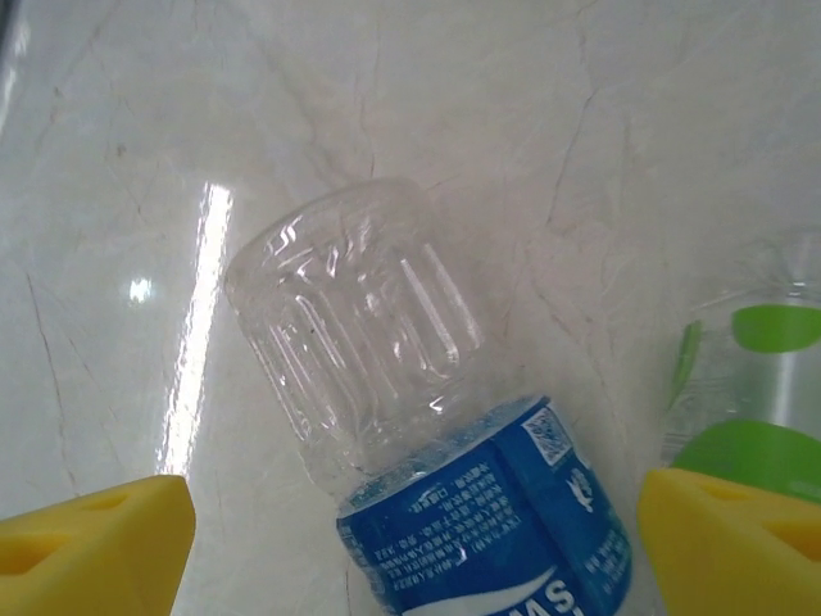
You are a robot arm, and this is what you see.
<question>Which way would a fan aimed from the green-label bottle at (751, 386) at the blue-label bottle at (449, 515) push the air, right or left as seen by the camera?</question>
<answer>left</answer>
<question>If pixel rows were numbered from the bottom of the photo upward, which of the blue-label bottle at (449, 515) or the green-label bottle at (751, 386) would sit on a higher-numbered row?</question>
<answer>the green-label bottle</answer>
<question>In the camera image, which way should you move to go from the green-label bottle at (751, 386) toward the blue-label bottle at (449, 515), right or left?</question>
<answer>left</answer>
